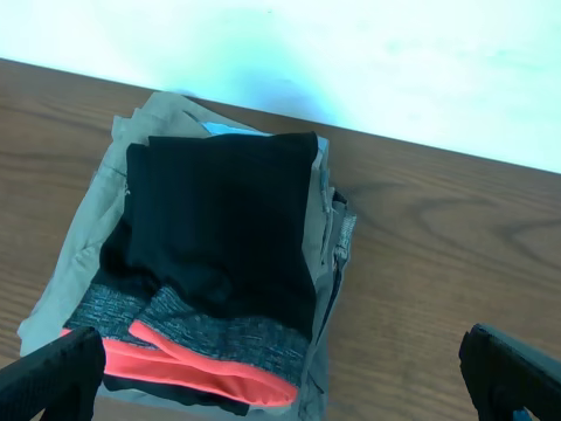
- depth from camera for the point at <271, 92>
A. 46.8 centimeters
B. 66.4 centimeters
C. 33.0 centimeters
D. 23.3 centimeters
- A. 46.8 centimeters
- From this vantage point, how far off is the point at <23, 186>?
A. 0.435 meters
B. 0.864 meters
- A. 0.435 meters
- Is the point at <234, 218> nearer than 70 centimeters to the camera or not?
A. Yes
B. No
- A. Yes
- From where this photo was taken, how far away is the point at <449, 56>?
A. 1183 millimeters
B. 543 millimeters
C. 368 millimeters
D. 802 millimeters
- C. 368 millimeters
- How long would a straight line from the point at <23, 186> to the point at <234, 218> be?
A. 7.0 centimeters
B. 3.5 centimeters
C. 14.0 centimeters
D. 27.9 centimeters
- D. 27.9 centimeters
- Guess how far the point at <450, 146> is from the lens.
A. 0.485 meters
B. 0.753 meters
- A. 0.485 meters
